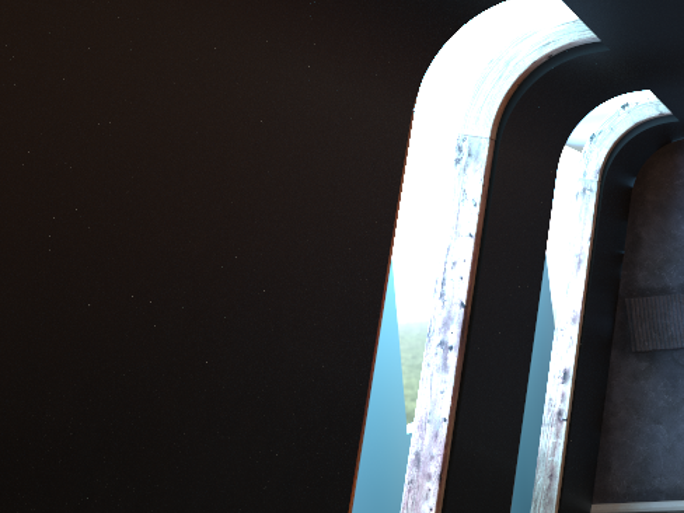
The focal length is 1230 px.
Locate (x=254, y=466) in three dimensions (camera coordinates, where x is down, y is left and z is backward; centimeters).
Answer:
(66, 28, -424)

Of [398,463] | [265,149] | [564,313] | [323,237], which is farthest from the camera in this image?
[564,313]

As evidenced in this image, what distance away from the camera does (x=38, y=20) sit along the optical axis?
8.85ft

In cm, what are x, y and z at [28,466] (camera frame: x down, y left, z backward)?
(46, 72, -304)

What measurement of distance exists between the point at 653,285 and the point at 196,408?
7.82 meters

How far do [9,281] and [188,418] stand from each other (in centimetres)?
106

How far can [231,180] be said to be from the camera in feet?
12.2

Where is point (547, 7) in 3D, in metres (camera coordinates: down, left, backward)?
(-1.52, -1.27, -7.47)

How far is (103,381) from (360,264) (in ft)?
5.70

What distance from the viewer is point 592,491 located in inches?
435

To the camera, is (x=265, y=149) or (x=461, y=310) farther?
(x=461, y=310)

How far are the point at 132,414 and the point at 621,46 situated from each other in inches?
146

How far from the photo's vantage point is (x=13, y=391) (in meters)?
2.92

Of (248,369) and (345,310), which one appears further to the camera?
(345,310)

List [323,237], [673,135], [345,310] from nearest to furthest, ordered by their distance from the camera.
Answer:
1. [323,237]
2. [345,310]
3. [673,135]

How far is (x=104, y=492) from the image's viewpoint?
3.38m

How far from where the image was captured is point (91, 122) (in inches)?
117

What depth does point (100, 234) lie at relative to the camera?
3109 mm

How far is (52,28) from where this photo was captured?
9.02 feet

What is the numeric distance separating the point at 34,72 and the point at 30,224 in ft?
1.14

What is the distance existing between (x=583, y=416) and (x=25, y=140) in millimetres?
7957

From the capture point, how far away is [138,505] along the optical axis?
356cm

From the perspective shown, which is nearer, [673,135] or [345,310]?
[345,310]
